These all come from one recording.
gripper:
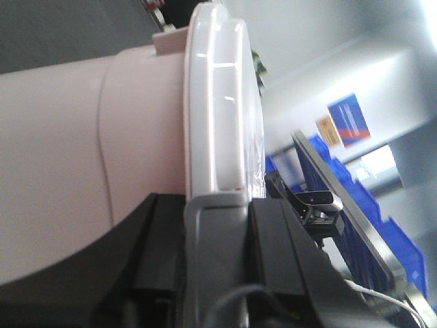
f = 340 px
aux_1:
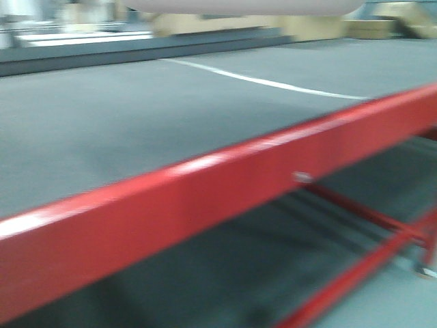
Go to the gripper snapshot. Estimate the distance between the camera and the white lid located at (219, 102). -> 104 mm.
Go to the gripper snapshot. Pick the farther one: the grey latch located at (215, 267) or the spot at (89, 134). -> The spot at (89, 134).
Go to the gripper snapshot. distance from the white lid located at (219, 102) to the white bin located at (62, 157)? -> 66 mm.
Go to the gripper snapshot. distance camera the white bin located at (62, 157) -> 129 mm.
